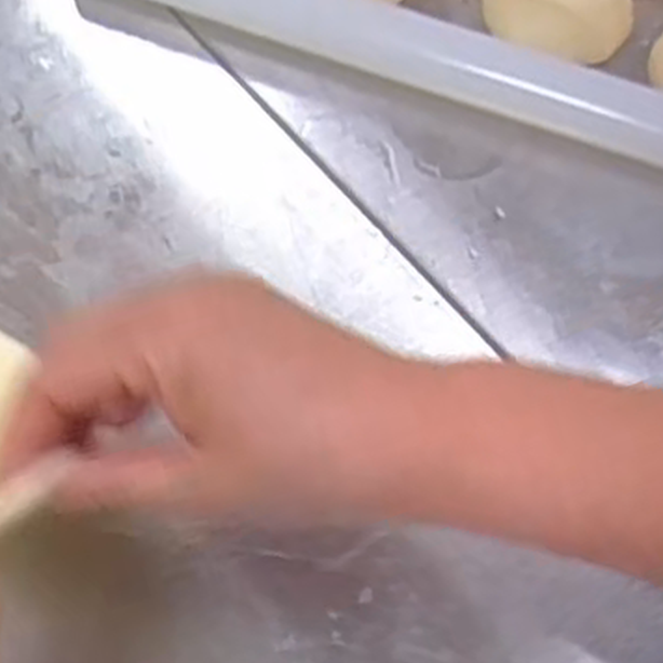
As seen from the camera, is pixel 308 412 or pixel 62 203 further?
pixel 62 203

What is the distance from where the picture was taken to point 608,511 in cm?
29.1

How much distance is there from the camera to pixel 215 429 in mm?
302

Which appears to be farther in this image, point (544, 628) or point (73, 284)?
point (73, 284)

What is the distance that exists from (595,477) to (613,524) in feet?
0.046

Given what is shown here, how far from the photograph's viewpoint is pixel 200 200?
19.63 inches

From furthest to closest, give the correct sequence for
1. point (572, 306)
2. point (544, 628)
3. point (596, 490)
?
point (572, 306) → point (544, 628) → point (596, 490)

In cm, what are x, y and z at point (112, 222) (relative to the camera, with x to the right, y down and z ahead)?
(-9.5, -4.7, 49.5)

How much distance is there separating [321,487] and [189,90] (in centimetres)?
27.2

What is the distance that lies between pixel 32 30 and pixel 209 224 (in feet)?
0.432

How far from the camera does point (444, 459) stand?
30.0 cm

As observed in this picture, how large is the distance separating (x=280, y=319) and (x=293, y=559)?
0.492 feet

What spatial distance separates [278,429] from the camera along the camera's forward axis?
0.303 meters

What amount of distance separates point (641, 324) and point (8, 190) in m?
0.284

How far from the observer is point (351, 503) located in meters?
0.305

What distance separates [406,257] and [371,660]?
0.174 m

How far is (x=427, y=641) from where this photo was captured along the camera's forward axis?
41.3 centimetres

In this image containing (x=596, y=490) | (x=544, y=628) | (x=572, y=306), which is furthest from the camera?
(x=572, y=306)

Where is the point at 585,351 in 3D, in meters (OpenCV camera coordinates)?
(0.109, 0.008, 0.460)

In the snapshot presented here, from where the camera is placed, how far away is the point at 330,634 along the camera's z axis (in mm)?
415

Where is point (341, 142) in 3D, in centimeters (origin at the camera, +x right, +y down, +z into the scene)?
(0.6, -8.5, 50.3)

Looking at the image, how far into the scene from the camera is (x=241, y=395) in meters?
0.302

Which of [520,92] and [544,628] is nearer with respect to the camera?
[544,628]
